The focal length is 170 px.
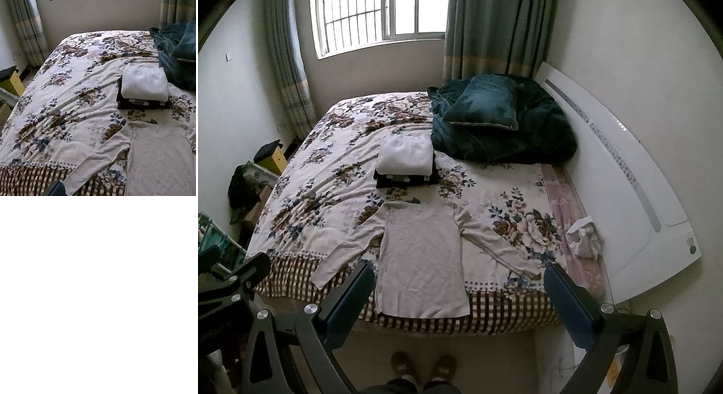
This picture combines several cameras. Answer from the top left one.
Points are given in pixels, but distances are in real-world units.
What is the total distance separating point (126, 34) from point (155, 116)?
40.13 inches

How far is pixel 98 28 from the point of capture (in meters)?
1.898

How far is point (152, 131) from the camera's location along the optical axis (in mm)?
766

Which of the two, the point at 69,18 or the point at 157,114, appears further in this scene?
the point at 69,18

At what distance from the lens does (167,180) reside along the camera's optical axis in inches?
22.22

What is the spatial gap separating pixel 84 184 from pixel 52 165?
189 mm

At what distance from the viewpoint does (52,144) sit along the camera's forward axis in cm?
80.2

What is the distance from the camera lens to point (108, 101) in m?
0.944

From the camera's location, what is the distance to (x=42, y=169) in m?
0.710

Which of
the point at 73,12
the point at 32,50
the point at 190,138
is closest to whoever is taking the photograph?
the point at 190,138

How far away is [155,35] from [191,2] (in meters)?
0.594

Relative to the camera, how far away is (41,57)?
2137 millimetres

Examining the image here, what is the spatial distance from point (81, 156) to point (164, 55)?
0.891 metres

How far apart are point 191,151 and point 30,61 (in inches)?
88.17

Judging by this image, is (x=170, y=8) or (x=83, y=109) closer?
(x=83, y=109)

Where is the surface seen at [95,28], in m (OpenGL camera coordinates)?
(-0.063, 0.844, -1.899)

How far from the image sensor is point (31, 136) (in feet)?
2.834

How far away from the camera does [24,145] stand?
0.831m

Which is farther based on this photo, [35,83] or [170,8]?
[170,8]

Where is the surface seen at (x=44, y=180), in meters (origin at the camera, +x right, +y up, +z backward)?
(-0.260, -0.355, -0.665)

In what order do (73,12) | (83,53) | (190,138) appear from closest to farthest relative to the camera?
1. (190,138)
2. (83,53)
3. (73,12)

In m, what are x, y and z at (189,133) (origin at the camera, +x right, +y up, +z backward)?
(0.438, -0.163, -0.702)

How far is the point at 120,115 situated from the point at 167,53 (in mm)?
609
